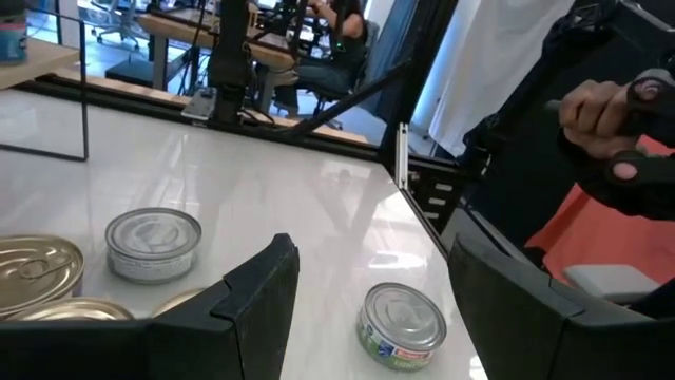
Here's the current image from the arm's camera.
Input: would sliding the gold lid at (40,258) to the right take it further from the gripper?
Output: No.
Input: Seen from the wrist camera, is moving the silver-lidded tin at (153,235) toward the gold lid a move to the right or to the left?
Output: Left.
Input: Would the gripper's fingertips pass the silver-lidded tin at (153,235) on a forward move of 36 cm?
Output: Yes.
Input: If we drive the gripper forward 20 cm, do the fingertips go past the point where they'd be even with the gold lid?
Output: Yes.
